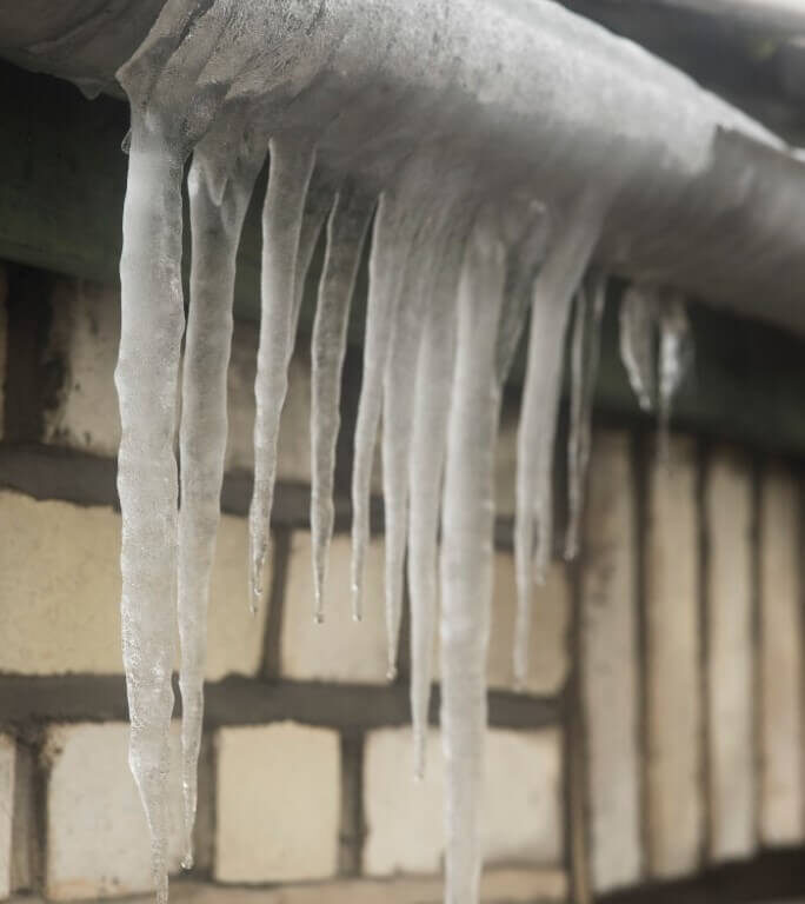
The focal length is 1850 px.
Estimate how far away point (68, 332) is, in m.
0.801
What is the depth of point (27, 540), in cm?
77.5
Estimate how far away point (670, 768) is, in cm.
104.0
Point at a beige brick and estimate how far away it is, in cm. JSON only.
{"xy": [612, 665], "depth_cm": 101.5}
